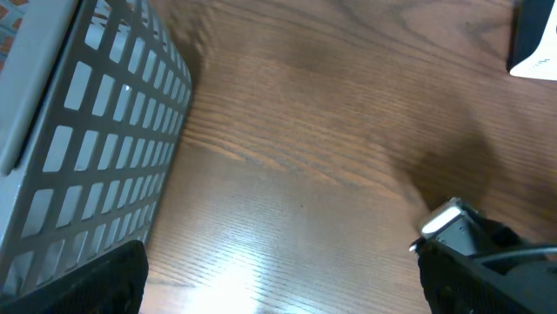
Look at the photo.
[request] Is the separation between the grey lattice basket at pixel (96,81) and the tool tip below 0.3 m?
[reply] yes
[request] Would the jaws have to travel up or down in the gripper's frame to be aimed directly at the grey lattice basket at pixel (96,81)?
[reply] up
